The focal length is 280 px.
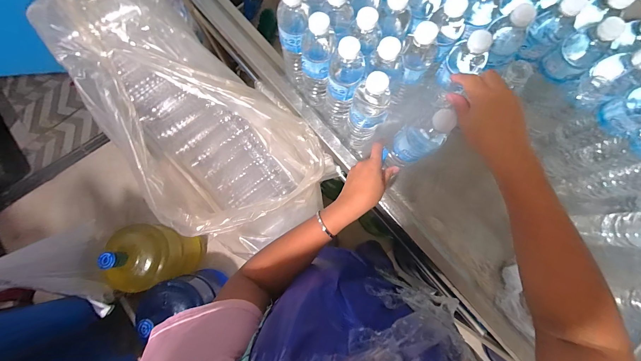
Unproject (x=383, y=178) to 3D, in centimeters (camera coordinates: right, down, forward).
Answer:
(11.0, -0.3, 47.9)

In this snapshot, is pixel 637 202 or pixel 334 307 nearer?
pixel 334 307

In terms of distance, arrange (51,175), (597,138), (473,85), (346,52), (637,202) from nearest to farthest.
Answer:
(473,85) < (346,52) < (597,138) < (637,202) < (51,175)

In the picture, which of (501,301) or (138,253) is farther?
(138,253)

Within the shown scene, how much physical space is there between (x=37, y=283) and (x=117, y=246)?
0.771 ft

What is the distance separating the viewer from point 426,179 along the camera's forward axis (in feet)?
1.948

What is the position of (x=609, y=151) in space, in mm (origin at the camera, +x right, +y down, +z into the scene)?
(503, -51, 482)

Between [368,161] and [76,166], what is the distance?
5.820ft

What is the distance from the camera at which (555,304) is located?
307mm

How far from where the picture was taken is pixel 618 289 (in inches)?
20.51

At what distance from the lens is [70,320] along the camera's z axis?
857 mm

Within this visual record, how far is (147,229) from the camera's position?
45.23 inches

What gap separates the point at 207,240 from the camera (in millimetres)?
1403

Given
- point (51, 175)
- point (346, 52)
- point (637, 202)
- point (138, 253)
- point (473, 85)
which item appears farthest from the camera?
point (51, 175)

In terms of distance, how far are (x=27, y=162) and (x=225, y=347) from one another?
6.666 feet

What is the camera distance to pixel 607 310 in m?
0.286

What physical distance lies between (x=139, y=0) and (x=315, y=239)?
0.534m

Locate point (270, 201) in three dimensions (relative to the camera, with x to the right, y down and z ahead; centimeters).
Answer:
(-11.3, 4.8, 62.9)

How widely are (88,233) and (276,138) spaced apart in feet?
2.696

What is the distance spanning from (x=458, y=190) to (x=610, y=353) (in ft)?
1.115

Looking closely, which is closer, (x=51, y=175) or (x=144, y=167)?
(x=144, y=167)

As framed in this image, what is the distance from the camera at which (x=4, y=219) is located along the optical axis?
1552mm

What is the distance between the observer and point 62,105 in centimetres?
157.4
